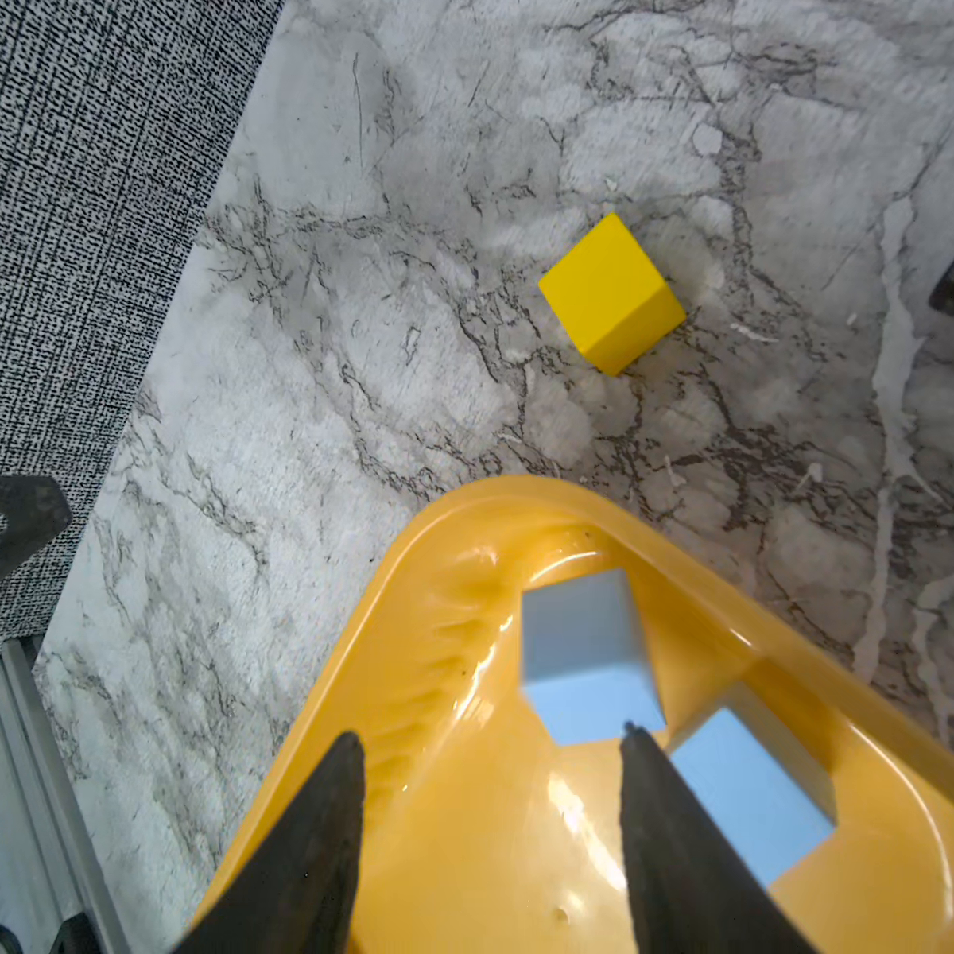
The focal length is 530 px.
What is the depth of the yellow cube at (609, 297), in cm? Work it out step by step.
Physical size ≈ 3.9 cm
Endpoints: (572, 249), (649, 348)
Apparent size = √((649 - 572)² + (348 - 249)²) = 125 px
Distance from the camera = focal length · physical size / apparent size = 530 · 3.9 / 125 = 16.5 cm
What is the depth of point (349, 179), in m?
0.282
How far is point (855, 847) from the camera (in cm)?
13.7
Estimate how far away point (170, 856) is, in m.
0.293
